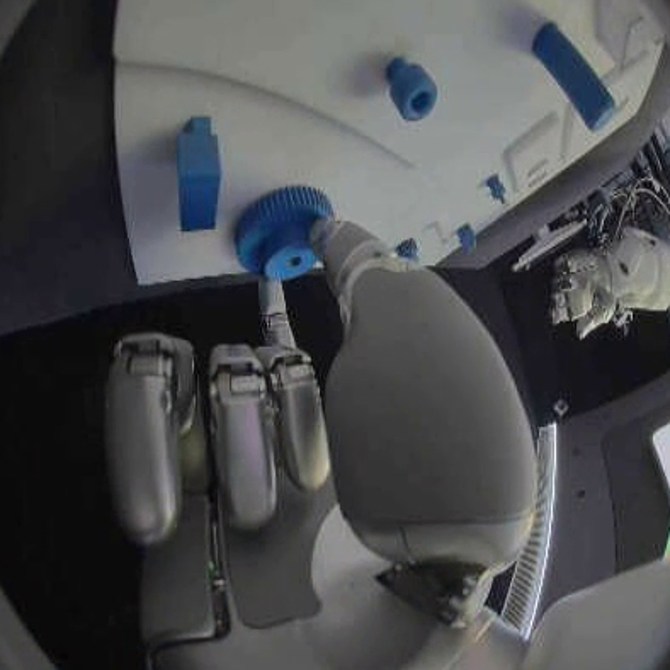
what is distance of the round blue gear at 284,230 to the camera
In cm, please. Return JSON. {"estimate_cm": 10.7}
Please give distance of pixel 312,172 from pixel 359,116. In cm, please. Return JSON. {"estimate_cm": 3.5}
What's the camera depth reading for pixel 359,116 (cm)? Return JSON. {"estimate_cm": 6.8}
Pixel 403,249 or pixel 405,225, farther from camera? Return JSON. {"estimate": "pixel 403,249"}
